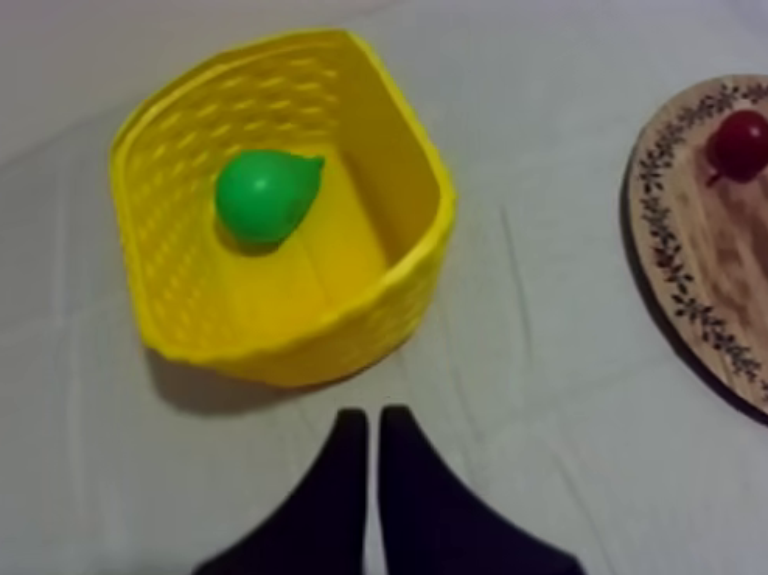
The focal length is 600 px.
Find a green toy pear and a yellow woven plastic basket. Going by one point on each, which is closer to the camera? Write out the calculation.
Green toy pear: pixel (266, 193), depth ≈ 42.8 cm
Yellow woven plastic basket: pixel (341, 319), depth ≈ 30.5 cm
Compare the depths: 30.5 < 42.8
Closer: yellow woven plastic basket
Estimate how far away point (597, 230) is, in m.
0.425
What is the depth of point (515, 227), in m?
0.439
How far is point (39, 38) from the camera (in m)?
0.479
